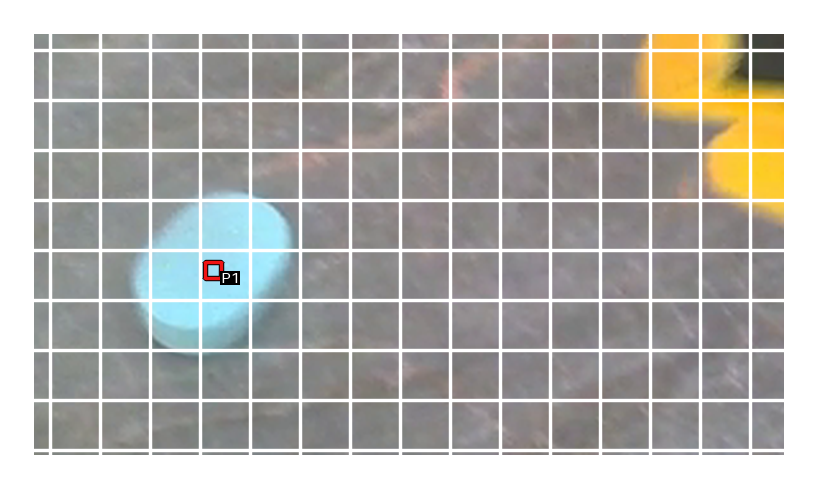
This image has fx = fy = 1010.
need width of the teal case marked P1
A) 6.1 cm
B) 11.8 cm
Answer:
A)
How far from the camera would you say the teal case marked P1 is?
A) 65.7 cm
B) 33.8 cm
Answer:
B)
